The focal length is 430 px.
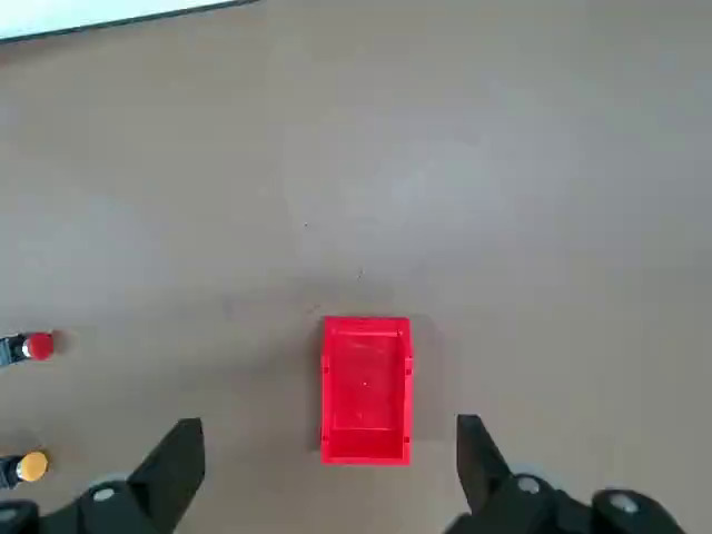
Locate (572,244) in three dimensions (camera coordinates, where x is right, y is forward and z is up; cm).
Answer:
(28.8, 57.5, 3.3)

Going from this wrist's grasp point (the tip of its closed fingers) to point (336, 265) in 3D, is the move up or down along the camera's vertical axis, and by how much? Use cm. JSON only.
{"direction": "up", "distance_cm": 5.9}

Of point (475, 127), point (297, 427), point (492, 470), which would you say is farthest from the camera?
point (297, 427)

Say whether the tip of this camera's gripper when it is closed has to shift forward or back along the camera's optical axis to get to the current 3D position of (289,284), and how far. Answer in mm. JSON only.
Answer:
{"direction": "forward", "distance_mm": 436}

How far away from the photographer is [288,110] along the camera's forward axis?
57.4 cm

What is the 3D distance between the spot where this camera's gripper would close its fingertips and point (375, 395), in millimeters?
448

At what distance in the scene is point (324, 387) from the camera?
53.0cm

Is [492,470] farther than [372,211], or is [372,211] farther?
[372,211]

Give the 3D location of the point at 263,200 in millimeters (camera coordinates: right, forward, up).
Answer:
(-128, 584, 92)

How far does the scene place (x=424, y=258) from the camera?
583 mm

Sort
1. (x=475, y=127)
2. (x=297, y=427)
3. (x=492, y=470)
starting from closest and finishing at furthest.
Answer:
(x=492, y=470), (x=475, y=127), (x=297, y=427)

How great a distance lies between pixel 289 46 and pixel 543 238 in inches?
16.69

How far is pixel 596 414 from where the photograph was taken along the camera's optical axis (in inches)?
23.36

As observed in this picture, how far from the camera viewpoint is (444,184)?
0.575 m

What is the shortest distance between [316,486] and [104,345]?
36.4cm

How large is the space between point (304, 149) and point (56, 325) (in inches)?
17.01

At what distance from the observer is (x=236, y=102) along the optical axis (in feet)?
1.886

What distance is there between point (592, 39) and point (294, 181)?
431mm

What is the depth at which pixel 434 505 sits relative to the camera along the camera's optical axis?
24.07 inches

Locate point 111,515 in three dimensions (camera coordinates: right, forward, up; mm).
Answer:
(-52, 91, -53)

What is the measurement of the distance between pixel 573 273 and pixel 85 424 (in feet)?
2.366

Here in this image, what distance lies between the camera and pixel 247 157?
580mm

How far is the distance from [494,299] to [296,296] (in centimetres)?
27.0

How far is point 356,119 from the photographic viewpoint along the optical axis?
572mm

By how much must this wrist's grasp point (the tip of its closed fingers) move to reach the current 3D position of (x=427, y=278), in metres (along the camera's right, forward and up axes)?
(0.104, 0.430, 0.041)

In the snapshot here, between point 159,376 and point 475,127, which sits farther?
point 159,376
